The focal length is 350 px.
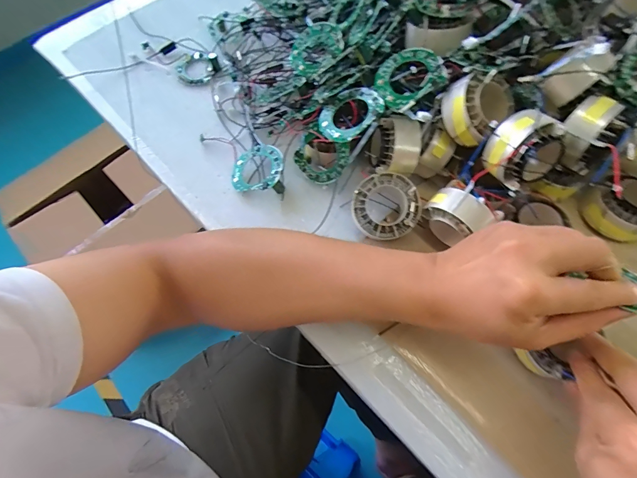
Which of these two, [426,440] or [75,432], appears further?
[426,440]

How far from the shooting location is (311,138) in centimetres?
39.4

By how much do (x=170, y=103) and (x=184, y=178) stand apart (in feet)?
0.397

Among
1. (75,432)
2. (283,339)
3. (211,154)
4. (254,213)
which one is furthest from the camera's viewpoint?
(283,339)

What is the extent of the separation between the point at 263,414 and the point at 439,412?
245 millimetres

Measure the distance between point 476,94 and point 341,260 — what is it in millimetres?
197

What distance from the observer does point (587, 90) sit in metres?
0.318

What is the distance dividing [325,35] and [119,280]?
36.5cm

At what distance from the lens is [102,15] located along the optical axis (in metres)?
0.533

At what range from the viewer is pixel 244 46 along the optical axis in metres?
0.508

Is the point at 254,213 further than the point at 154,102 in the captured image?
No

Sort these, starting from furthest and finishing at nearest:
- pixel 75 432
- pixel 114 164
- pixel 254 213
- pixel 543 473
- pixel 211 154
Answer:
pixel 114 164
pixel 211 154
pixel 254 213
pixel 543 473
pixel 75 432

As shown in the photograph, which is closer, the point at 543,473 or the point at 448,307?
the point at 448,307

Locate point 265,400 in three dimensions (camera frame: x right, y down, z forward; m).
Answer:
(-0.070, 0.212, 0.463)

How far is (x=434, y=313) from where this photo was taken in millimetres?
269

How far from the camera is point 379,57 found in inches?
14.94

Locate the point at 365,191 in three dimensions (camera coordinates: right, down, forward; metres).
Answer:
(0.046, -0.048, 0.351)

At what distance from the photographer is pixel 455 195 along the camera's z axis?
0.332 metres

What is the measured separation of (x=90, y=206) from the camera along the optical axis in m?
1.107

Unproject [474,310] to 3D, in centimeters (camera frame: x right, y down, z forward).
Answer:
(10.9, 5.0, 24.6)

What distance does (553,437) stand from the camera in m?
0.297

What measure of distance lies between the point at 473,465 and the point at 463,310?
139mm

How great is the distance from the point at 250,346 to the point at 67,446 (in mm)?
266
